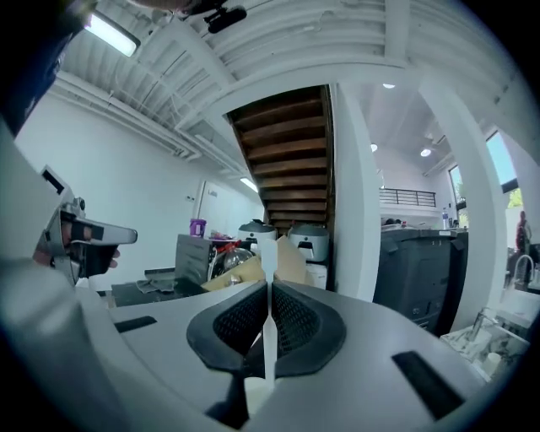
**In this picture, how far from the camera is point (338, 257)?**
139cm

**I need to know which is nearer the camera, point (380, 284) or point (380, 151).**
point (380, 284)

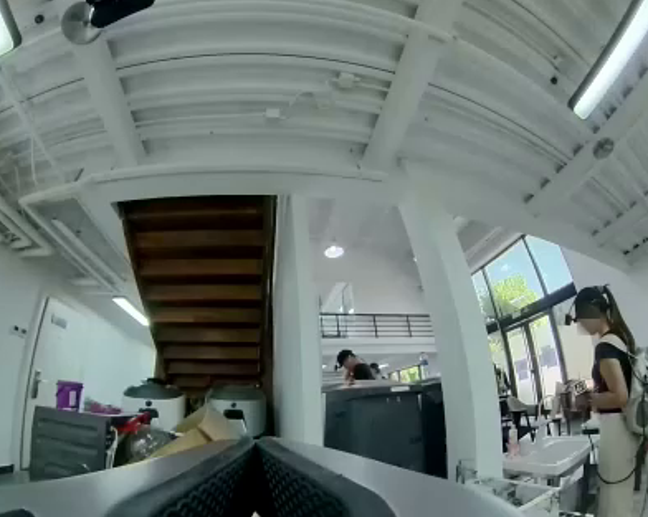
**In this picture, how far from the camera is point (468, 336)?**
129cm

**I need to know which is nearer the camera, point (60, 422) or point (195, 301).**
point (60, 422)

